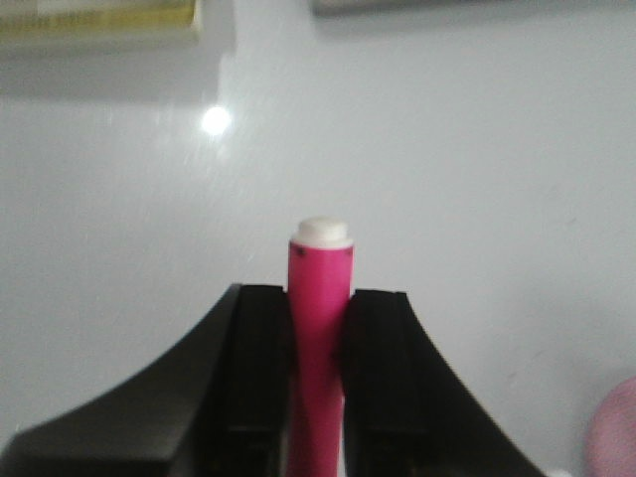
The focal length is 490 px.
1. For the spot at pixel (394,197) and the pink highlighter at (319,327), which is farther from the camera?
spot at pixel (394,197)
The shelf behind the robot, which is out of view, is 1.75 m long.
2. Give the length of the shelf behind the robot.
The shelf behind the robot is 1.75 m long.
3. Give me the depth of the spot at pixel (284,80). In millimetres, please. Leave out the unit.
266
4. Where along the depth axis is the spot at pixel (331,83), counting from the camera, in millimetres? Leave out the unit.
266
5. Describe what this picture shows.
A black gripper holds a bright pink, pen-like object with a white end above a pale grey surface, with parts of other objects at the edges of the view.
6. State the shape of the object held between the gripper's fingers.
It is a long, thin cylinder.
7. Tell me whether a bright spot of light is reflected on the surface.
Yes, there is one.
